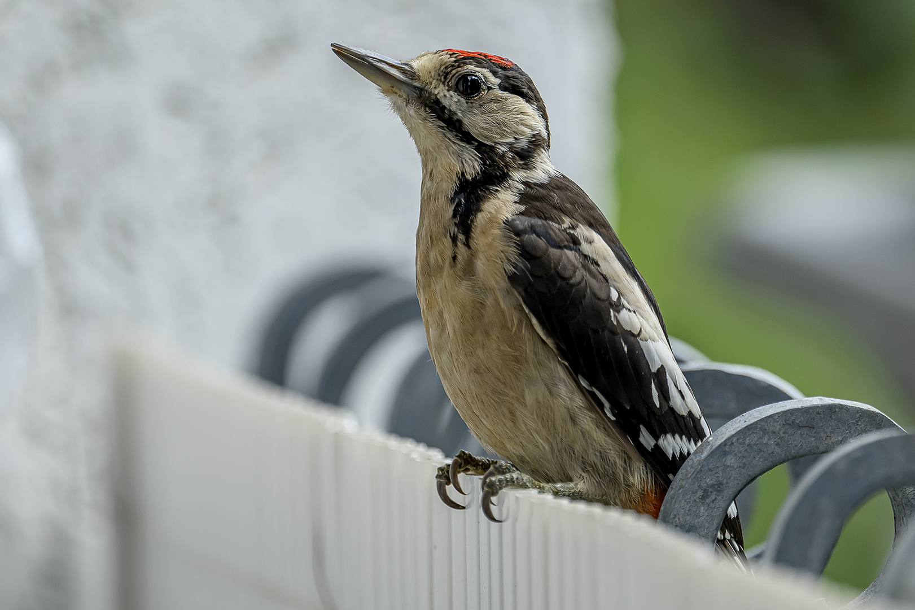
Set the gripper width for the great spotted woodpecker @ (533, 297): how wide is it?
Approximately 0.073 meters
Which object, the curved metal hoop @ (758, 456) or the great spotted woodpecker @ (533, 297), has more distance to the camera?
The great spotted woodpecker
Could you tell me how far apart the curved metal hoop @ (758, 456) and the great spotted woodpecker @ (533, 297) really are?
Approximately 0.109 meters
